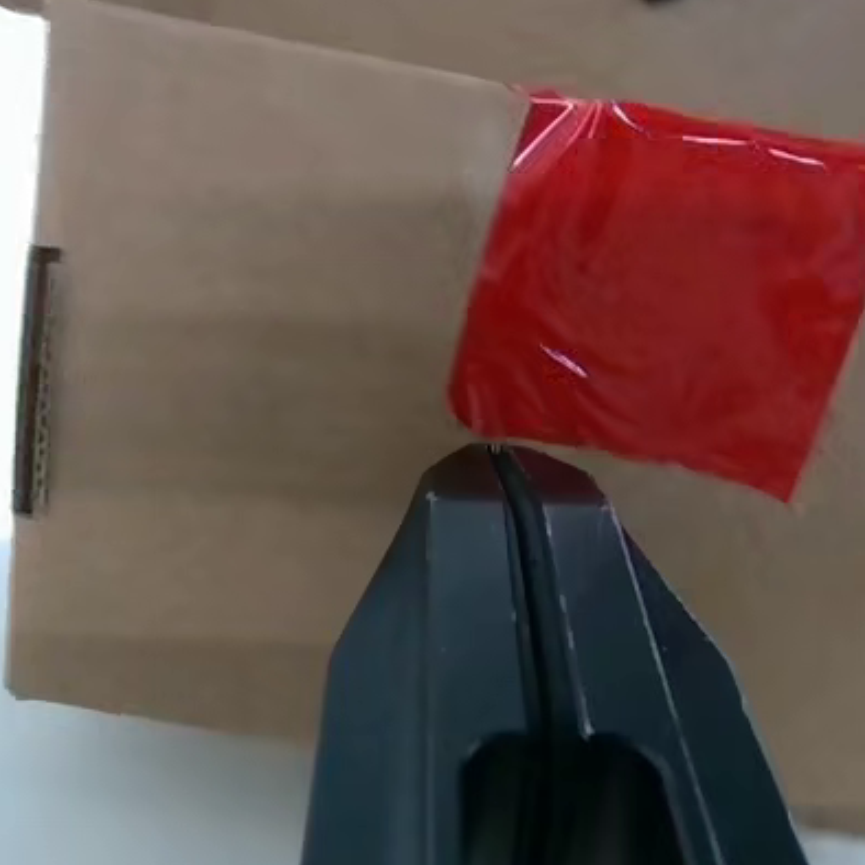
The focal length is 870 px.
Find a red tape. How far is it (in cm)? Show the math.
Position in the image: (679, 310)
Edges: (485, 248), (856, 329)
Size in pixels = sqrt((856 - 485)^2 + (329 - 248)^2) = 380 px
True size ≈ 4.1 cm
Depth = focal length * true size / size in pixels = 870 * 4.1 / 380 = 9.4 cm
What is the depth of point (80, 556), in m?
0.10
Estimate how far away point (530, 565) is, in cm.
7.0
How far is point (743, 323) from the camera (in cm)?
9.3
